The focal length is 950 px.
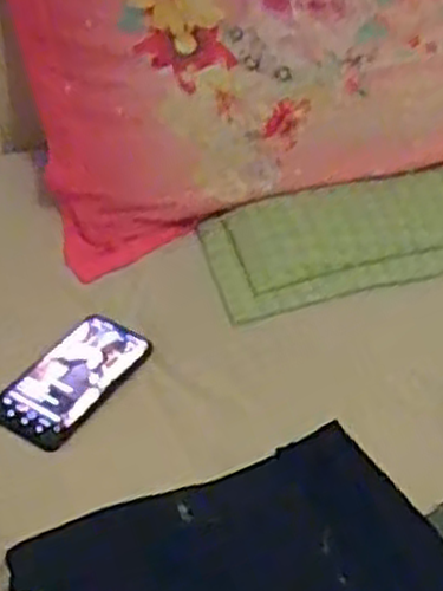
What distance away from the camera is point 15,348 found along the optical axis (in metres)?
0.957

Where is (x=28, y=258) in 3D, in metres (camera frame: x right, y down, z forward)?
(-0.202, -0.039, 0.992)

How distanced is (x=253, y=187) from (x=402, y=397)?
0.899ft

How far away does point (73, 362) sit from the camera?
890mm

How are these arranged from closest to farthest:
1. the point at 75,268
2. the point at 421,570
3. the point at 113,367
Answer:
the point at 421,570, the point at 113,367, the point at 75,268

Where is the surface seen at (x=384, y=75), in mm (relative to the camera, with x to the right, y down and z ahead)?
(176, -239, 1014)

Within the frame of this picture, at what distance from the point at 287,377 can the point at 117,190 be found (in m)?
0.274

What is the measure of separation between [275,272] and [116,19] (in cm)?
30.6

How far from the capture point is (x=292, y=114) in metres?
0.982

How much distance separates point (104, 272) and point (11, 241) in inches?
4.22

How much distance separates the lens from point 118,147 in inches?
39.00

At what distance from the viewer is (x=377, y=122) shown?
101.2cm

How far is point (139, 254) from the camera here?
1002 millimetres

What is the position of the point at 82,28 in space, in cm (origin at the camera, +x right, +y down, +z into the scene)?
(-14.3, -27.3, 95.6)

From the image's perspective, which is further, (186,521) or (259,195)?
(259,195)

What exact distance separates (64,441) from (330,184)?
1.297 ft

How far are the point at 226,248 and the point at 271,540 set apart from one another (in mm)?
344

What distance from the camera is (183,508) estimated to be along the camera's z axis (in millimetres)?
769

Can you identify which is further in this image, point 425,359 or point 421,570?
point 425,359

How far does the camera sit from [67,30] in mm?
955

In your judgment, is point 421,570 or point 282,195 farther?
point 282,195

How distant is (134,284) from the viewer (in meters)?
0.979

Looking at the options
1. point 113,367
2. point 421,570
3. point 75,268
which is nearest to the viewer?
point 421,570
